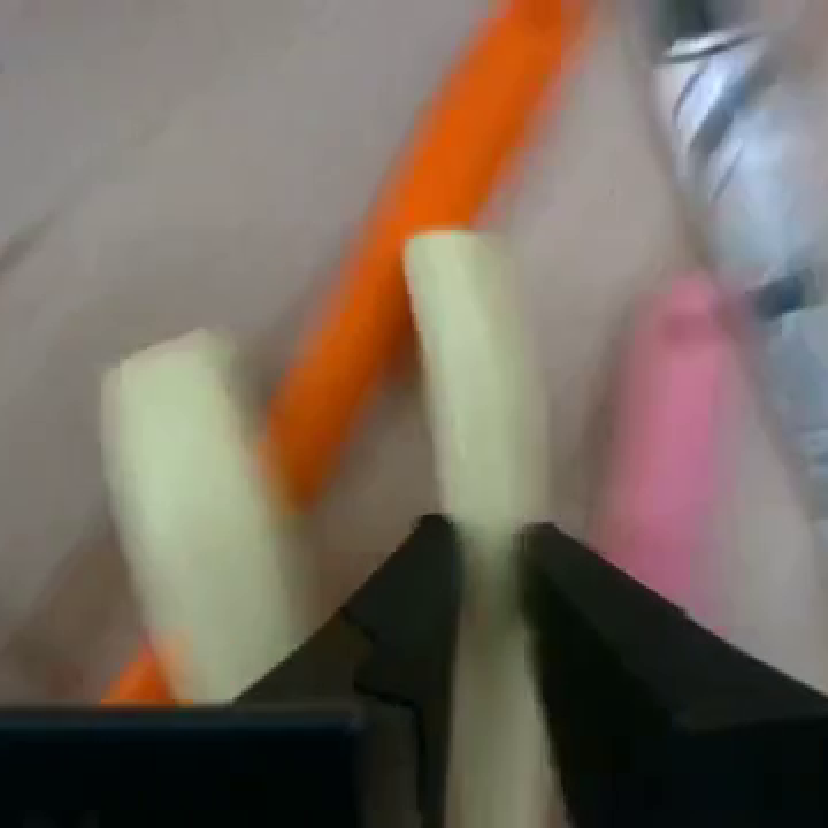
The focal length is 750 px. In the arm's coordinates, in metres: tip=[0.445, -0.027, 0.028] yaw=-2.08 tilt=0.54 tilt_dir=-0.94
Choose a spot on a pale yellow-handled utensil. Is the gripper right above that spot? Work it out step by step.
Pale yellow-handled utensil: pixel (468, 366)
Going straight down, the gripper lands at: (489, 551)
Gap right in the picture ≈ -0.003 m
Gap up in the picture ≈ 0.027 m
Picture right, in the arm's axes = (cos(yaw), sin(yaw)) = (cos(-2.08), sin(-2.08)) = (-0.487, -0.873)
Picture up, in the arm's axes = (-sin(yaw), cos(yaw)) = (0.873, -0.487)
Move = gap right × picture right + gap up × picture up = -0.003 × (-0.487, -0.873) + 0.027 × (0.873, -0.487) = (0.025, -0.011) m
New position = tip + move = (0.445, -0.027) + (0.025, -0.011) = (0.470, -0.038) m
Length of the move = √(0.025² + (-0.011)²) = 0.027 m
Lined up (within 0.02 m)? 0.027 ≥ 0.02, so no
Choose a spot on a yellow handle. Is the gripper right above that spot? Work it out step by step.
Yellow handle: pixel (472, 497)
Going straight down, the gripper lands at: (489, 551)
Gap right in the picture ≈ -0.003 m
Gap up in the picture ≈ 0.007 m
Picture right, in the arm's axes = (cos(yaw), sin(yaw)) = (cos(-2.08), sin(-2.08)) = (-0.487, -0.873)
Picture up, in the arm's axes = (-sin(yaw), cos(yaw)) = (0.873, -0.487)
Move = gap right × picture right + gap up × picture up = -0.003 × (-0.487, -0.873) + 0.007 × (0.873, -0.487) = (0.008, -0.001) m
New position = tip + move = (0.445, -0.027) + (0.008, -0.001) = (0.453, -0.028) m
Length of the move = √(0.008² + (-0.001)²) = 0.008 m
Lined up (within 0.02 m)? 0.008 < 0.02, so yes
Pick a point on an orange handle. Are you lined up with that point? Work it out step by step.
Orange handle: pixel (447, 162)
Going straight down, the gripper lands at: (489, 551)
Gap right in the picture ≈ -0.005 m
Gap up in the picture ≈ 0.060 m
Picture right, in the arm's axes = (cos(yaw), sin(yaw)) = (cos(-2.08), sin(-2.08)) = (-0.487, -0.873)
Picture up, in the arm's axes = (-sin(yaw), cos(yaw)) = (0.873, -0.487)
Move = gap right × picture right + gap up × picture up = -0.005 × (-0.487, -0.873) + 0.060 × (0.873, -0.487) = (0.055, -0.025) m
New position = tip + move = (0.445, -0.027) + (0.055, -0.025) = (0.500, -0.052) m
Length of the move = √(0.055² + (-0.025)²) = 0.060 m
Lined up (within 0.02 m)? 0.060 ≥ 0.02, so no
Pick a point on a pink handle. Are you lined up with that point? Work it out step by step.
Pink handle: pixel (679, 438)
Going straight down, the gripper lands at: (489, 551)
Gap right in the picture ≈ 0.035 m
Gap up in the picture ≈ 0.017 m
Picture right, in the arm's axes = (cos(yaw), sin(yaw)) = (cos(-2.08), sin(-2.08)) = (-0.487, -0.873)
Picture up, in the arm's axes = (-sin(yaw), cos(yaw)) = (0.873, -0.487)
Move = gap right × picture right + gap up × picture up = 0.035 × (-0.487, -0.873) + 0.017 × (0.873, -0.487) = (-0.002, -0.039) m
New position = tip + move = (0.445, -0.027) + (-0.002, -0.039) = (0.443, -0.066) m
Length of the move = √((-0.002)² + (-0.039)²) = 0.039 m
Lined up (within 0.02 m)? 0.039 ≥ 0.02, so no
